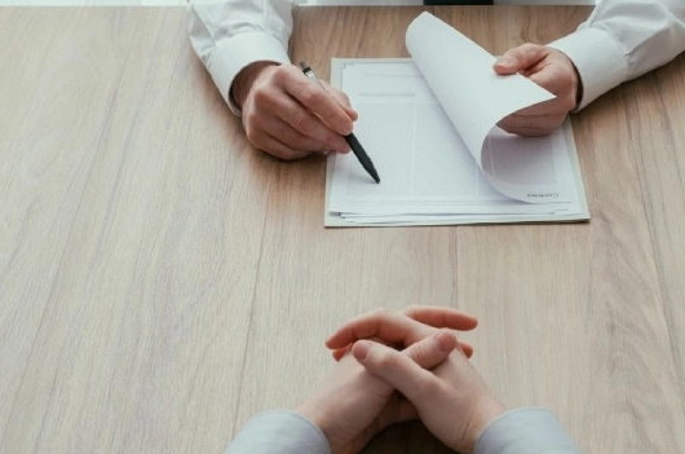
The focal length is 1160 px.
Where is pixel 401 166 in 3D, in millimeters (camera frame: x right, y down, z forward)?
(64, -66, 1258)

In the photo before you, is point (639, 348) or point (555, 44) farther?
point (555, 44)

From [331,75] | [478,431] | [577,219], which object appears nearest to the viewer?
[478,431]

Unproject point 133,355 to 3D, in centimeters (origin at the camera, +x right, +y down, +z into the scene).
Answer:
(-19, 12, 107)

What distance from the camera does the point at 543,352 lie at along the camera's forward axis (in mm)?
1041

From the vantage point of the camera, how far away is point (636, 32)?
133cm

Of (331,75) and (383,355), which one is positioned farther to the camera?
(331,75)

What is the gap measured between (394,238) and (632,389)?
0.29m

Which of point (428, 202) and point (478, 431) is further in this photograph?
point (428, 202)

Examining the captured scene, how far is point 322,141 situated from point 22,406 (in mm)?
422

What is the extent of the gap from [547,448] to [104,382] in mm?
396

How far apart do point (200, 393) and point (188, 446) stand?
6 cm

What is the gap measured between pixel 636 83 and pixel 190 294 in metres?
0.59

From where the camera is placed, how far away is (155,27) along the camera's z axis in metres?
1.48

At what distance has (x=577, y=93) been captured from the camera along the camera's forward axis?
130 cm

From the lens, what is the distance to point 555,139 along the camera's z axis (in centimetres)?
129

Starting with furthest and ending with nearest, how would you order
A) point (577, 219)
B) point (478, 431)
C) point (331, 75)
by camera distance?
point (331, 75)
point (577, 219)
point (478, 431)

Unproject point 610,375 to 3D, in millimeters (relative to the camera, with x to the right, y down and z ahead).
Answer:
(238, 132, 1016)

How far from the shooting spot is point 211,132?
1.32 meters

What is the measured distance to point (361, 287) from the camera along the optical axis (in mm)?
1117

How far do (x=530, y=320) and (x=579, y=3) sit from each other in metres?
0.76

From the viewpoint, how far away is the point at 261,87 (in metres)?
1.26

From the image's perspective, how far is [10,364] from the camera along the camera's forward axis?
42.1 inches
